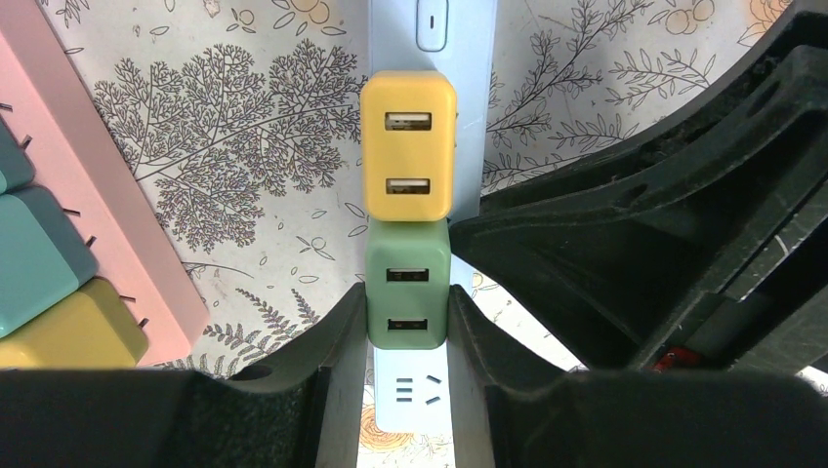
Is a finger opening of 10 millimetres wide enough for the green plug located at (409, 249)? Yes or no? no
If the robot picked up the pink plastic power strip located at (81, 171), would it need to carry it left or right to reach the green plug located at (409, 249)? right
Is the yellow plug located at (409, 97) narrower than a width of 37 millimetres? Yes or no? yes
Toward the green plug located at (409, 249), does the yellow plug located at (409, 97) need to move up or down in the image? down
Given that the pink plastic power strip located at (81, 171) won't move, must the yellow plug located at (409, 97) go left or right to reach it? left
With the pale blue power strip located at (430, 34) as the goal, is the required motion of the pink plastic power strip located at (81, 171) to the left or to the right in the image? right
